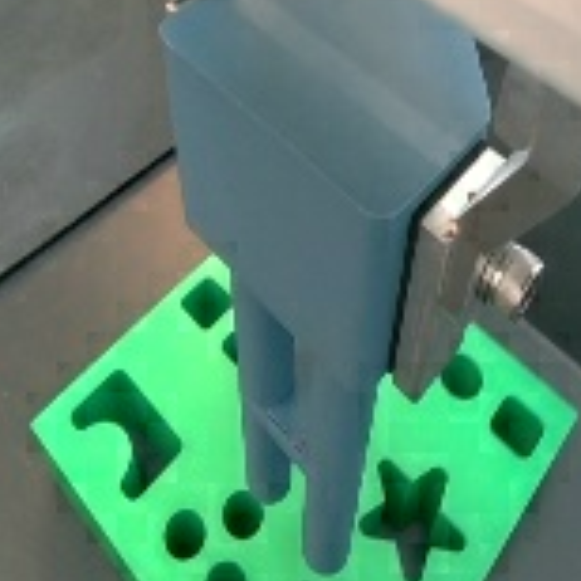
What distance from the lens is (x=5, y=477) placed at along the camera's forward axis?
0.370m

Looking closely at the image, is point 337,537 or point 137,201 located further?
point 137,201

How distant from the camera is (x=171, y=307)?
1.252 ft

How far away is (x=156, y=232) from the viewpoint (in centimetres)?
48.6

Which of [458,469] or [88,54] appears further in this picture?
[88,54]

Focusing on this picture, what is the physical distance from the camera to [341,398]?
0.538ft

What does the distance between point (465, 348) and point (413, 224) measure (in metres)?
0.268

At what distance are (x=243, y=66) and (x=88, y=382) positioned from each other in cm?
25.5

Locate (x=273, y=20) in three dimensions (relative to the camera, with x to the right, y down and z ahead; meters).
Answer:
(-0.004, -0.047, 0.141)

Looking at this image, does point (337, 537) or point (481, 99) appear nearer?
point (481, 99)

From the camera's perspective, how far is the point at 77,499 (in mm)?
324

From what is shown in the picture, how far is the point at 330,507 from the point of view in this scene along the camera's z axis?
0.645 ft

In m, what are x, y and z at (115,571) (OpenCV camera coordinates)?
(-0.105, 0.126, 0.341)

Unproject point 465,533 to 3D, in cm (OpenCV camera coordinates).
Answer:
(9.4, 9.8, 30.7)

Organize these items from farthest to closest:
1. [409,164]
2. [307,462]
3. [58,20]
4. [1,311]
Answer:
[58,20] → [1,311] → [307,462] → [409,164]

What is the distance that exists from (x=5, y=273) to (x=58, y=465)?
0.595ft

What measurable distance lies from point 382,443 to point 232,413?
0.088 m

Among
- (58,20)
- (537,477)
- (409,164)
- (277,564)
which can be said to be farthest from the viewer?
(58,20)

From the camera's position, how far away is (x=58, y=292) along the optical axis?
0.451 metres

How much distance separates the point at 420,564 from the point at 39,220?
346 millimetres

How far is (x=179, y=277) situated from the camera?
0.461 meters

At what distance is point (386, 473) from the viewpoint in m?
0.335

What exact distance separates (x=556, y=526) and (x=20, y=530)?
1.100 feet
